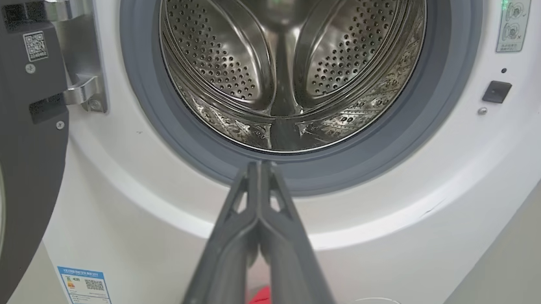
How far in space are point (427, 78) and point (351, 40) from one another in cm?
38.1

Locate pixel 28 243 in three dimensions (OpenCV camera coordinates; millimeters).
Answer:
(-229, 87, 292)

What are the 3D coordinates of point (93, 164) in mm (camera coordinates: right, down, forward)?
(-203, 15, 362)

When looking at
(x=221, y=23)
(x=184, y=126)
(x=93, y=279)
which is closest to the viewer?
(x=184, y=126)

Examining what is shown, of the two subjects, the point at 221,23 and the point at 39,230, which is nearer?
the point at 39,230

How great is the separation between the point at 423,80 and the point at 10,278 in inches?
18.10

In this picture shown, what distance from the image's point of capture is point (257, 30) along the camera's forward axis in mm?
666

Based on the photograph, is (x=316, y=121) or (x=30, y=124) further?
(x=316, y=121)

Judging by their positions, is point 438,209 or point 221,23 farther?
point 221,23

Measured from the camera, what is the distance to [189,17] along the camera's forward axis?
660 mm

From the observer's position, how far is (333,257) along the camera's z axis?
0.446 m

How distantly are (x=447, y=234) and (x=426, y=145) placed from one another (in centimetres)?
13.6

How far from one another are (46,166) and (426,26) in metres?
0.406

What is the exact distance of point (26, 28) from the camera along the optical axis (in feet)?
0.776

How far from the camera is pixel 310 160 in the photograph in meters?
0.440

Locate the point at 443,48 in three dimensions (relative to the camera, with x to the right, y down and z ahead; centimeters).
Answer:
(17.2, -10.3, 31.8)

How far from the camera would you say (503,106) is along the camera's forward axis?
33.9 centimetres

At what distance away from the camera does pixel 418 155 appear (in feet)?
1.239

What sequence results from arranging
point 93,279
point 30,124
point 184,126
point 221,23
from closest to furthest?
point 30,124 → point 184,126 → point 93,279 → point 221,23

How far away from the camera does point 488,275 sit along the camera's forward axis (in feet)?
2.427

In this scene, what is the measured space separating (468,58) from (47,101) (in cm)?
39.2

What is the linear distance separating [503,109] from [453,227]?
0.532 ft

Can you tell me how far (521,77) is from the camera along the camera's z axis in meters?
0.320
